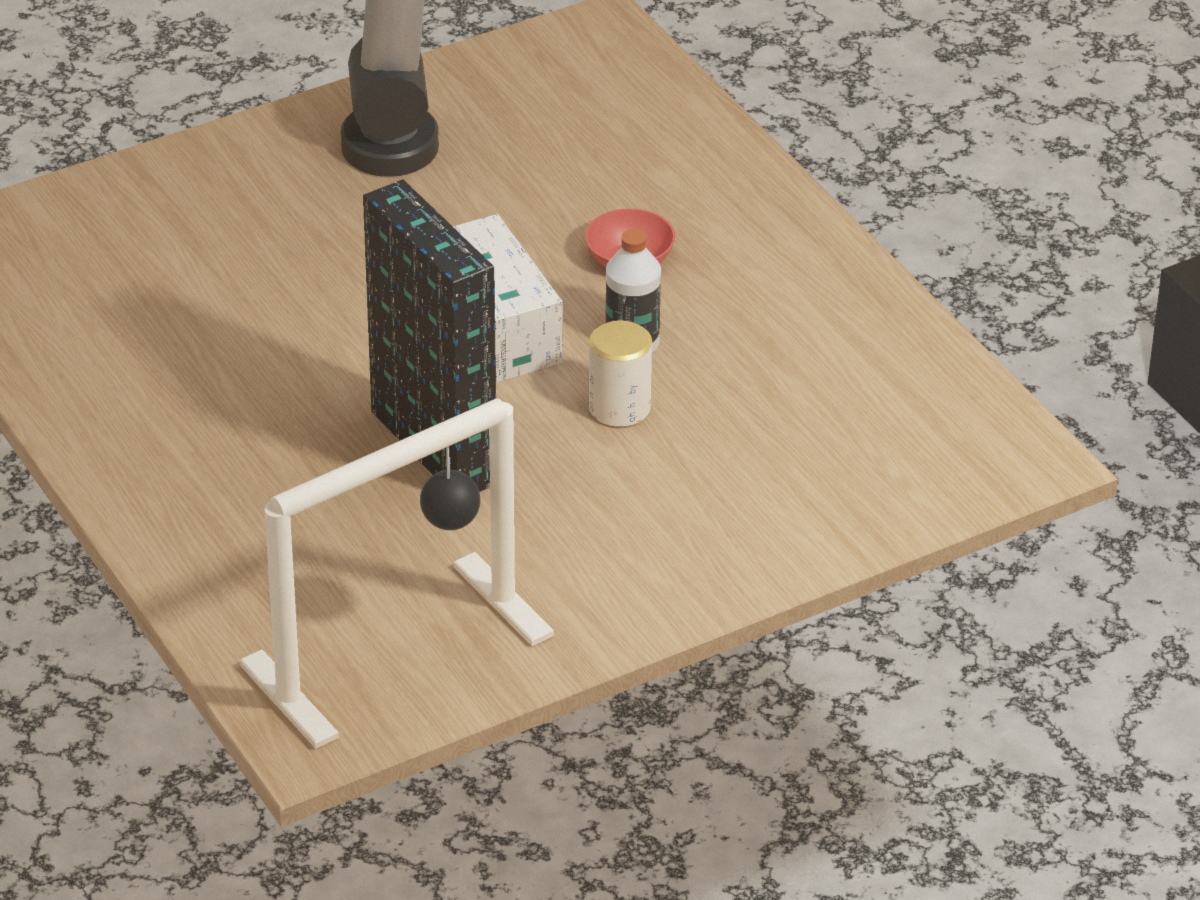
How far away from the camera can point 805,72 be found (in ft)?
23.040

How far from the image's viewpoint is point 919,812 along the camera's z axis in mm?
5690

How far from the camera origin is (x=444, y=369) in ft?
15.309

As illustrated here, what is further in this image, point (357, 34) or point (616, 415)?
point (357, 34)

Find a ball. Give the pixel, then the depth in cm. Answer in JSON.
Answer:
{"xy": [450, 500], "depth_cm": 445.6}

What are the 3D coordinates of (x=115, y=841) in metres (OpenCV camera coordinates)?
(-0.669, 0.540, 5.638)

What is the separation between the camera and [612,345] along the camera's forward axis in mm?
4819

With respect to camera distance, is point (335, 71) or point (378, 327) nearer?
point (378, 327)

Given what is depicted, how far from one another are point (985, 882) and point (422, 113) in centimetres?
132.8

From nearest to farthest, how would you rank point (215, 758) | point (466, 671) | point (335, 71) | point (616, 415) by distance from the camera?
1. point (466, 671)
2. point (616, 415)
3. point (215, 758)
4. point (335, 71)

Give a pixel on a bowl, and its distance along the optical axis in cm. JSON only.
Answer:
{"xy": [623, 220], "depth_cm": 513.6}

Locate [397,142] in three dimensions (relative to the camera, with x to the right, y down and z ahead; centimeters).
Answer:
(-26.0, -39.4, 524.1)

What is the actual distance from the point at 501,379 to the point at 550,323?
0.092m

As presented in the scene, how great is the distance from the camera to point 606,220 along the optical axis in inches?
201.88

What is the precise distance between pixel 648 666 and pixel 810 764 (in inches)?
48.41

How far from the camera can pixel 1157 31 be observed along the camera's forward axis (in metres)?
7.122

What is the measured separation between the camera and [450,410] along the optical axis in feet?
15.402

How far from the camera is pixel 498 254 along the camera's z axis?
4969mm

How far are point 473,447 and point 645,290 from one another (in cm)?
32.7
